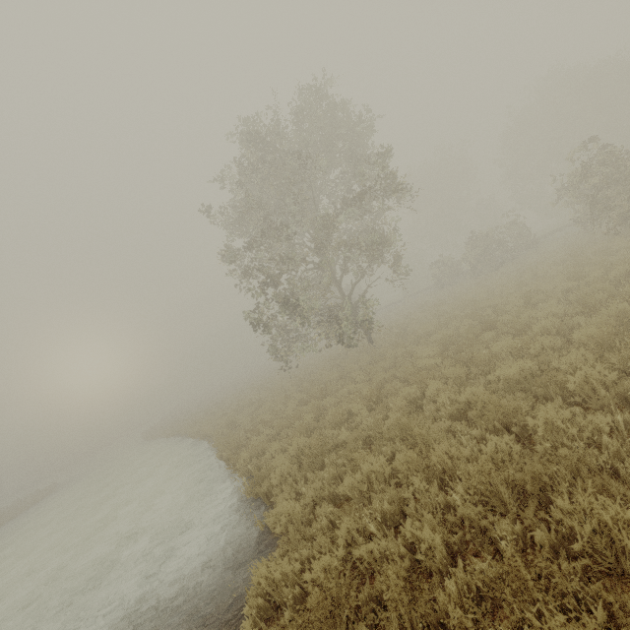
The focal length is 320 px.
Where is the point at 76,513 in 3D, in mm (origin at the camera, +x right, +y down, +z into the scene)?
(-13593, 11295, 17938)

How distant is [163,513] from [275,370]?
23.9 m

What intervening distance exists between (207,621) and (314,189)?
17.6 meters

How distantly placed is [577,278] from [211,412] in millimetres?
23985

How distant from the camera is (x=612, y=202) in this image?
14.2m

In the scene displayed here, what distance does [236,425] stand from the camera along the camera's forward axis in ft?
52.4

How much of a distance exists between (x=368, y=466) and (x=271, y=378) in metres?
22.7

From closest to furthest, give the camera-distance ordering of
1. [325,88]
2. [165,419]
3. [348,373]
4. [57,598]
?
[57,598] → [348,373] → [325,88] → [165,419]

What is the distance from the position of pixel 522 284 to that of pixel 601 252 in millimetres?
2846

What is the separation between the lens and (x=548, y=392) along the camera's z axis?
5.53 meters

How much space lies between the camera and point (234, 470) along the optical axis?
33.0 feet

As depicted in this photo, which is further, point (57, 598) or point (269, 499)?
point (57, 598)

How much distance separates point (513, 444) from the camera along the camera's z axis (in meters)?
4.73

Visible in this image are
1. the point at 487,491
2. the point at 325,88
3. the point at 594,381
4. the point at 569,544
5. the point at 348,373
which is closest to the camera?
the point at 569,544

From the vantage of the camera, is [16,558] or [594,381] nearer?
[594,381]

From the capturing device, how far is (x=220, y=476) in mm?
11055

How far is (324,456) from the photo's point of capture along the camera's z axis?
7.48 metres

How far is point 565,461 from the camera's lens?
373cm

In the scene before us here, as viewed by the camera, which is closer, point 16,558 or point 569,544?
point 569,544

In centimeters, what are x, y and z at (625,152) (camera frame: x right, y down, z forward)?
(1491, -782, 1512)
